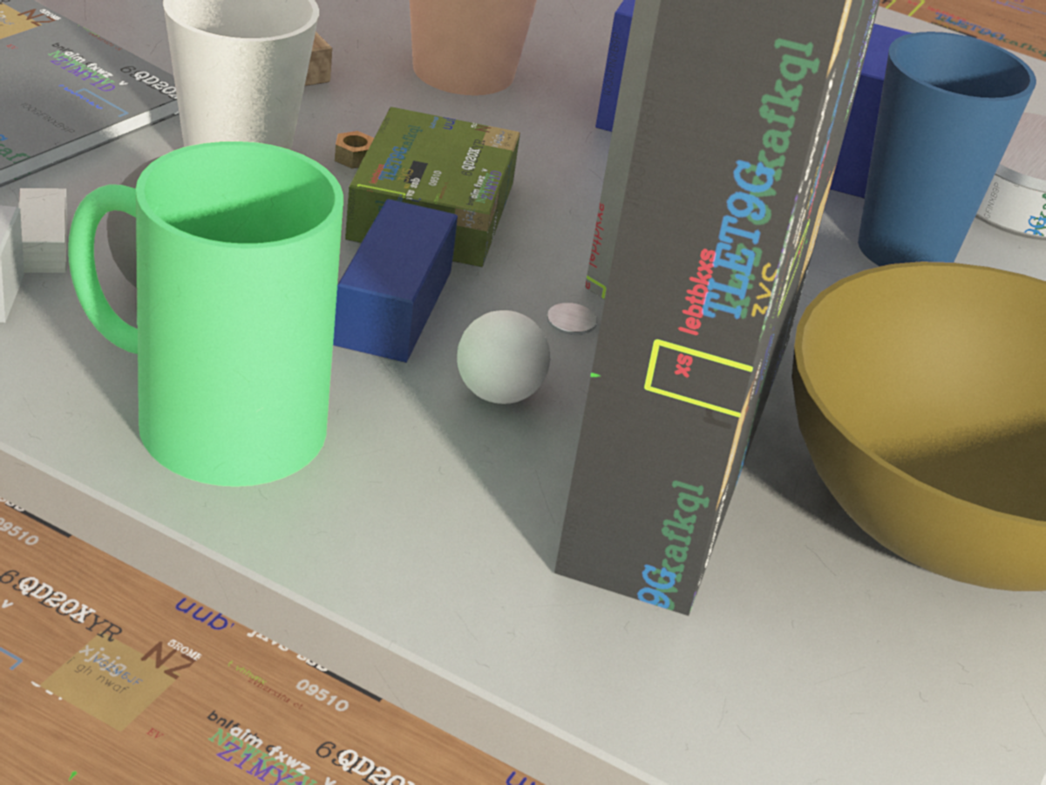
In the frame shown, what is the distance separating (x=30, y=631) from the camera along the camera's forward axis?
63.94 inches

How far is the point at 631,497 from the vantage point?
2.066 feet

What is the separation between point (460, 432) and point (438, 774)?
0.887 meters

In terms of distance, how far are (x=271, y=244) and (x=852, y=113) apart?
0.398 metres

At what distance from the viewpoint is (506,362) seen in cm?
71.8

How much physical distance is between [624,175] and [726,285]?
220 mm

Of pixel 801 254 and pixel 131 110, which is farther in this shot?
pixel 131 110

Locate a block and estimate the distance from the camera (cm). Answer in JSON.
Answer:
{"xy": [44, 229], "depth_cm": 77.6}

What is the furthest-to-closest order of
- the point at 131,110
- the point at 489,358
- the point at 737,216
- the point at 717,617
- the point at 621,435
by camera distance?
the point at 131,110 → the point at 489,358 → the point at 717,617 → the point at 621,435 → the point at 737,216

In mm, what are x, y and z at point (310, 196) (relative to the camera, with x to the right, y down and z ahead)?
(-83, -76, 673)

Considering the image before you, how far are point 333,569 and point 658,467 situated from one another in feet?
0.427

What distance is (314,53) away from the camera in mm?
938

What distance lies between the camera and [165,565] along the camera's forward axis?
2.187ft

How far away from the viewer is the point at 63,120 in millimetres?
867

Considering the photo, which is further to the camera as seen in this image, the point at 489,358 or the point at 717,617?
the point at 489,358

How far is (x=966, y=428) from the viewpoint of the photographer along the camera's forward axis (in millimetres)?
756

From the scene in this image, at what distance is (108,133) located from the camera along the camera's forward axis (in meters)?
0.874

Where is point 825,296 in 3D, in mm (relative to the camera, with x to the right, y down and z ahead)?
(125, -39, 713)
